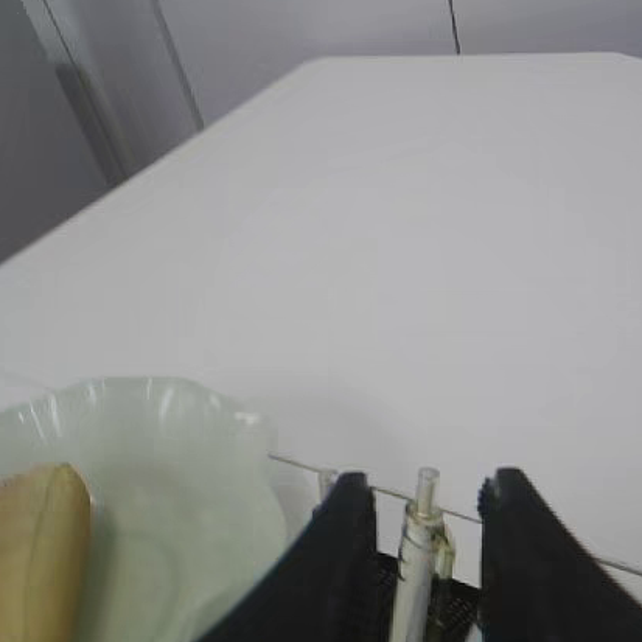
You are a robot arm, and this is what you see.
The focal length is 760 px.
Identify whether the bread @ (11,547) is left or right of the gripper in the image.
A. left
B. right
A.
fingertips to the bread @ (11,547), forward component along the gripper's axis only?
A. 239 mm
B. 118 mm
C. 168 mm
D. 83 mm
C.
